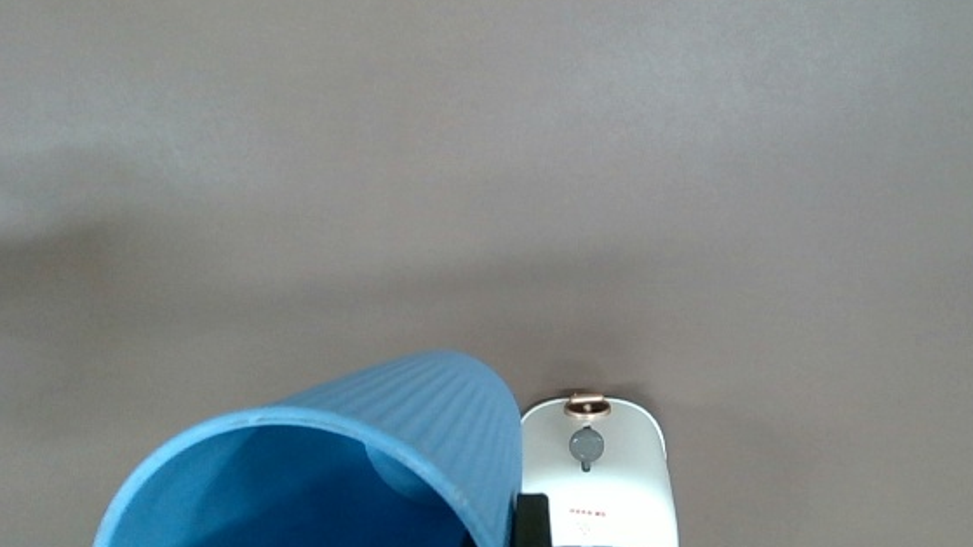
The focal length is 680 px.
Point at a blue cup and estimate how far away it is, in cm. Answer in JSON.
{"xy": [354, 485], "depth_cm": 21.3}
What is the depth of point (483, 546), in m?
0.126
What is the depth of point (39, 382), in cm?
65.0
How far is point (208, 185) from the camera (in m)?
0.597
